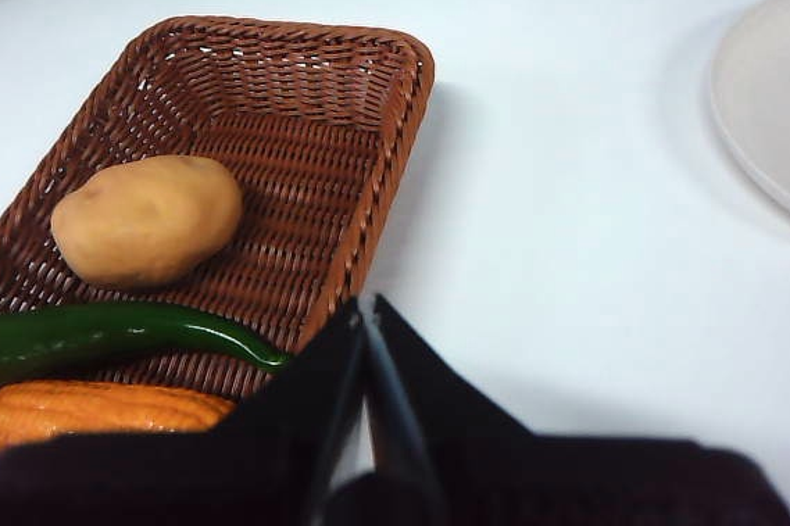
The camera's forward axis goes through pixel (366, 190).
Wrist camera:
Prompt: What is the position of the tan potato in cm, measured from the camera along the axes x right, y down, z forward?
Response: (-10.4, 1.4, 29.7)

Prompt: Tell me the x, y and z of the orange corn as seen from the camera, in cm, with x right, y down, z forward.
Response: (-10.8, 8.8, 25.0)

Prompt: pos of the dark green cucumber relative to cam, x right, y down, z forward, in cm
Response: (-13.0, 6.6, 28.2)

